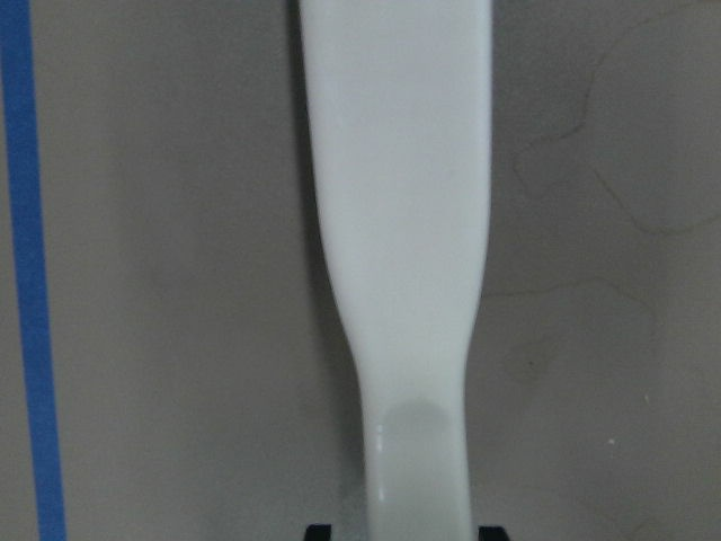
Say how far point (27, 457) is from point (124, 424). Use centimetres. 3.8 cm.
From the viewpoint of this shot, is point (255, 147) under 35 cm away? Yes.
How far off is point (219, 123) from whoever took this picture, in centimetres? 15.9 cm.
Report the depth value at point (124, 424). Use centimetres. 18.0 cm.
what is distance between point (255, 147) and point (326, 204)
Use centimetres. 3.0 cm.
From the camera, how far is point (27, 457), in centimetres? 18.3 cm.
